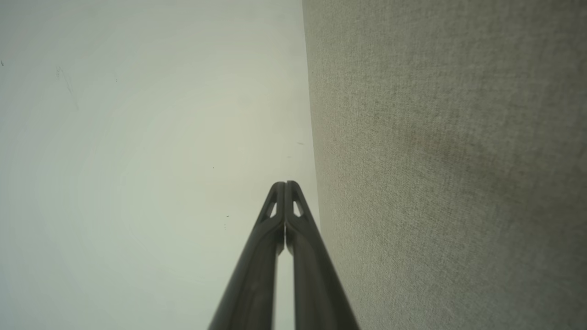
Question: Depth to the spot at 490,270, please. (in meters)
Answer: 0.103 meters, roughly.

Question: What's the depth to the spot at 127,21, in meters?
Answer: I'd estimate 0.396 meters.

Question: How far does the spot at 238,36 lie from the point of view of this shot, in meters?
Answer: I'd say 0.437 meters.

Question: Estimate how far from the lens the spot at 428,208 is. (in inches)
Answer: I'd say 5.3 inches.

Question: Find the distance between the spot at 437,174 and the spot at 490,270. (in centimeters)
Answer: Just about 5.2 centimeters.

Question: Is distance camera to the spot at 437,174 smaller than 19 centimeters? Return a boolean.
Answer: true

